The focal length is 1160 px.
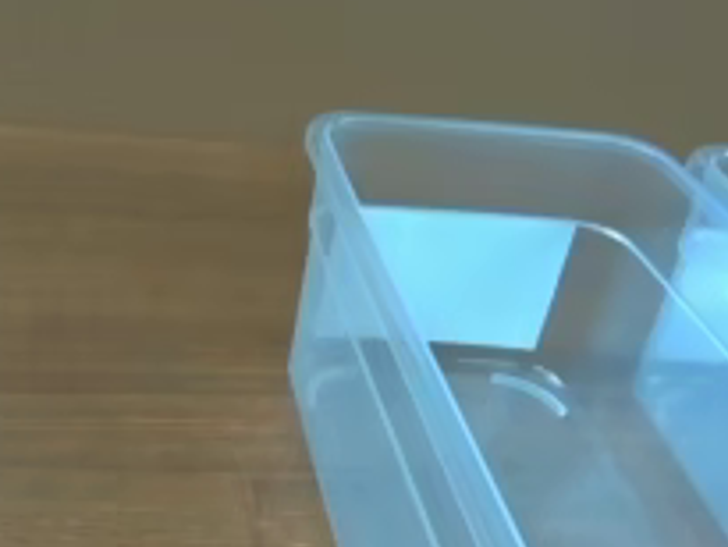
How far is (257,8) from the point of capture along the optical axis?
0.599 m

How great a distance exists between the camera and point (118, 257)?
0.497 metres

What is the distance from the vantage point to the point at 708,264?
0.426m

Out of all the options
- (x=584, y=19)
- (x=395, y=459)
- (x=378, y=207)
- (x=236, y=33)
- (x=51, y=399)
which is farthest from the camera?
(x=584, y=19)

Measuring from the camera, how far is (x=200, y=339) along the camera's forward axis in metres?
0.454

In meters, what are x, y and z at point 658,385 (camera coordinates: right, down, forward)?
(0.107, 0.043, 0.463)

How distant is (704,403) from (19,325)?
251 millimetres

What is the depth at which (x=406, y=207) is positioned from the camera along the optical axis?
0.435m

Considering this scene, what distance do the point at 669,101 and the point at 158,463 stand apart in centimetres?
40.9

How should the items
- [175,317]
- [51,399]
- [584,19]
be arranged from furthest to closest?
1. [584,19]
2. [175,317]
3. [51,399]

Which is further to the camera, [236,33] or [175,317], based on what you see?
[236,33]

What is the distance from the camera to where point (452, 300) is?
46.0 cm

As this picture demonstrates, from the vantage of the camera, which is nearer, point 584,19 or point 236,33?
point 236,33

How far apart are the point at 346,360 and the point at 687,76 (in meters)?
0.386

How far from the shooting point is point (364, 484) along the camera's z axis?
343 mm

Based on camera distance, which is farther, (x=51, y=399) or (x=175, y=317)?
(x=175, y=317)

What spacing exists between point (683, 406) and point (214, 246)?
207mm

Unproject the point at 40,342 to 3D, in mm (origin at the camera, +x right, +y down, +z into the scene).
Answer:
(-123, 26, 428)

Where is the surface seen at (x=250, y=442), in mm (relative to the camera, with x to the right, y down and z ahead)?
(-41, 59, 404)

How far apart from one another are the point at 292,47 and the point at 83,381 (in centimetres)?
26.3

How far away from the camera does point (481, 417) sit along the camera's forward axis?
0.446 metres

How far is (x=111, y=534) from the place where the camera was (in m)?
0.348

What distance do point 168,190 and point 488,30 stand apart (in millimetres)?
192
